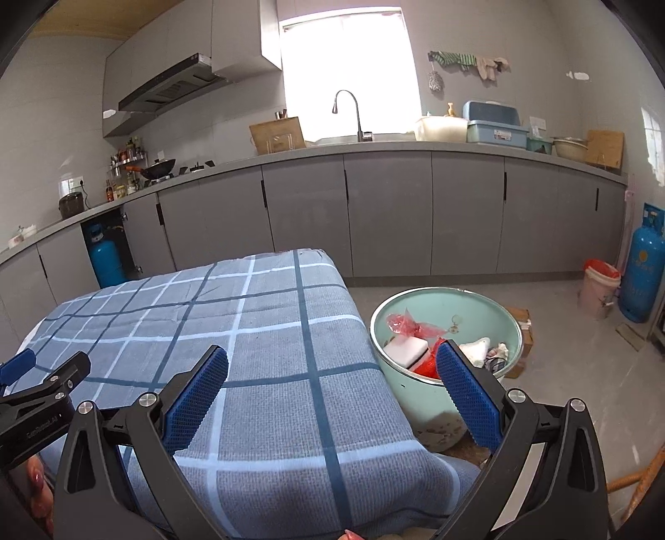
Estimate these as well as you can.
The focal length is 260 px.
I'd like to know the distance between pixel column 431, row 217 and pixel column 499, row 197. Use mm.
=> approx. 404 mm
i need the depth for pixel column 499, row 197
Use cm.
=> approx. 107.3 cm
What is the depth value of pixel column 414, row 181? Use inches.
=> approx. 44.7 in
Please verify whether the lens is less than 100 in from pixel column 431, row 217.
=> yep
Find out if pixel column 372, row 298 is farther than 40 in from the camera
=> yep
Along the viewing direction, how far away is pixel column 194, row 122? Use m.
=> approx. 1.672 m
